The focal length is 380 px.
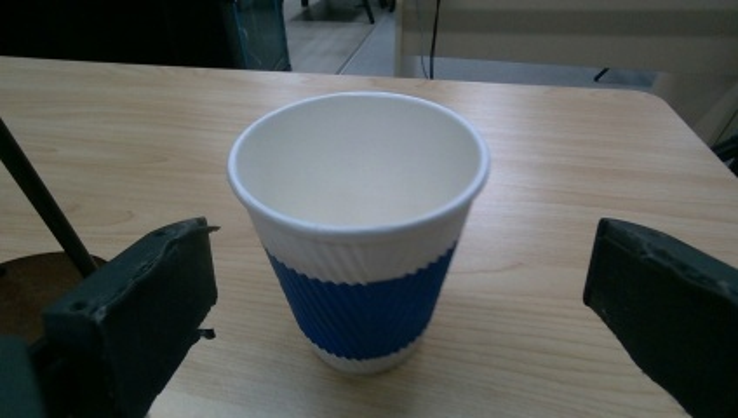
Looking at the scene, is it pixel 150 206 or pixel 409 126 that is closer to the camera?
pixel 409 126

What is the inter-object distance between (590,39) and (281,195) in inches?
58.88

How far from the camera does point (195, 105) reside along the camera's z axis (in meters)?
0.36

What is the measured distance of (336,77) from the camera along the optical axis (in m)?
0.40

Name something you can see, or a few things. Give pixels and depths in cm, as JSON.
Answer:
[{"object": "rack", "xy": [40, 204], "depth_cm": 13.7}]

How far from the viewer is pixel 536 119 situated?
0.32 meters

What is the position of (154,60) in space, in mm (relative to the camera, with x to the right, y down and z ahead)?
(-726, -504, 1275)

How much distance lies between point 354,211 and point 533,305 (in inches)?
3.80

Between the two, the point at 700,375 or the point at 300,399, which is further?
the point at 300,399

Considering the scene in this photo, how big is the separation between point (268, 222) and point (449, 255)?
2.24 inches

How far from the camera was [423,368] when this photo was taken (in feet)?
0.51

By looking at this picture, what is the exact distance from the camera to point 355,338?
12.9 centimetres

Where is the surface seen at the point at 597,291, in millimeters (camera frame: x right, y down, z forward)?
(52, 19, 85)

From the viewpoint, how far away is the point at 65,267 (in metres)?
0.19

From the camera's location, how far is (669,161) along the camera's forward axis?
27.0 cm

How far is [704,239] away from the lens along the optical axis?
0.688 feet

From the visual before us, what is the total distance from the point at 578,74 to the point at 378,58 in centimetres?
116.9

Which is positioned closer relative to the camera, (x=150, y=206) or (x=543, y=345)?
(x=543, y=345)
